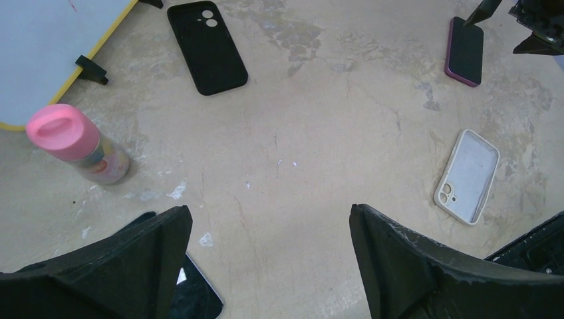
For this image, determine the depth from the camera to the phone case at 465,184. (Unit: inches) approx. 17.5 in
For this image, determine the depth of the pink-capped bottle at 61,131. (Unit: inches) approx. 8.9 in
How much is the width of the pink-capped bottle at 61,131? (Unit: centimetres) approx. 4.2 cm
